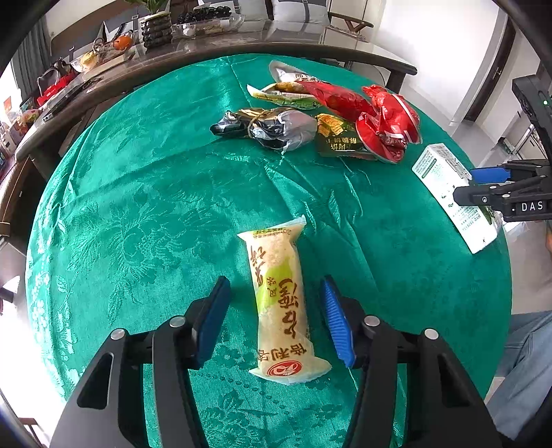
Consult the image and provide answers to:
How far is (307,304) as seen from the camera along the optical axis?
0.12 metres

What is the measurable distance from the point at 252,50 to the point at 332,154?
1.235 ft

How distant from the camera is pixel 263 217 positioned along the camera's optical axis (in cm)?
14.9

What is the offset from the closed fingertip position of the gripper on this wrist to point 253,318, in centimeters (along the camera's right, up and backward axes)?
(-1.3, -1.7, 1.5)

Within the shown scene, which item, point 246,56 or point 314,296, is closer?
point 314,296

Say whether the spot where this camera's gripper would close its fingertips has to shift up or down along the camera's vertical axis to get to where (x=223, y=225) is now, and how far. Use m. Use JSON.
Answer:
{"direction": "up", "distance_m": 0.038}

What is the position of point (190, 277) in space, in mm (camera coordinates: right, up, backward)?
(-55, -30, -126)

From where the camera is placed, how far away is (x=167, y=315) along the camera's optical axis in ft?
0.37

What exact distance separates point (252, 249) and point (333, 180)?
0.330 feet

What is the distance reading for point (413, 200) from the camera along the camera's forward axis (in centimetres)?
17.2

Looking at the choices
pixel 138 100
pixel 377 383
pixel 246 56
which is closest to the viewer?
pixel 377 383

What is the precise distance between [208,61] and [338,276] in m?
0.45

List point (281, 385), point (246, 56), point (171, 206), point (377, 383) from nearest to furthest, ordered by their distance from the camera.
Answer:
point (377, 383), point (281, 385), point (171, 206), point (246, 56)

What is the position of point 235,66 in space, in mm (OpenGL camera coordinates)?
(-75, 304, -300)

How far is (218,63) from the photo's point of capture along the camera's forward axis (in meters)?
0.30

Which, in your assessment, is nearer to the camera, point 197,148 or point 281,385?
point 281,385

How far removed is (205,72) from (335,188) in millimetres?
329

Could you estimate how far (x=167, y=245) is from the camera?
0.14m

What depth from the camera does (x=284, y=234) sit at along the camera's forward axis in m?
0.12

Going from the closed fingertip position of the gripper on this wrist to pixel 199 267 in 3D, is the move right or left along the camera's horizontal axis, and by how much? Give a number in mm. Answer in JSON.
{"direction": "left", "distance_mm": 49}

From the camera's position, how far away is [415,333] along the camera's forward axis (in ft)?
0.37

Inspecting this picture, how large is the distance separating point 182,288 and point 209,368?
2.09 inches

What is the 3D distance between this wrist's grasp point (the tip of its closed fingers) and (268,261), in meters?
0.03

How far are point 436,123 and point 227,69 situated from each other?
410 mm

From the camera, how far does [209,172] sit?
6.58 inches

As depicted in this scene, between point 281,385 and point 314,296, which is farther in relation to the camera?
point 314,296

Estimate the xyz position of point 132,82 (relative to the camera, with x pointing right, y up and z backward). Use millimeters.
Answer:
(-295, 306, -278)
